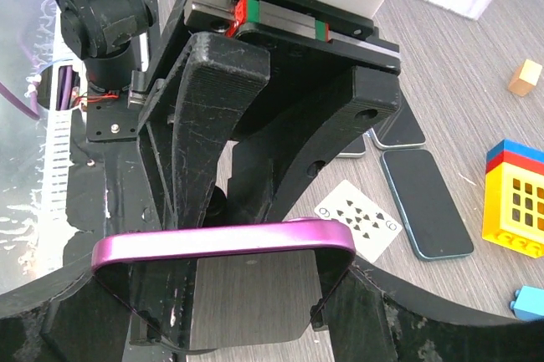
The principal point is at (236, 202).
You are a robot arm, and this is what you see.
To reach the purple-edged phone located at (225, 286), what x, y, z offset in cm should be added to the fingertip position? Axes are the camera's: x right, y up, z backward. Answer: 0.0, -0.8, 4.4
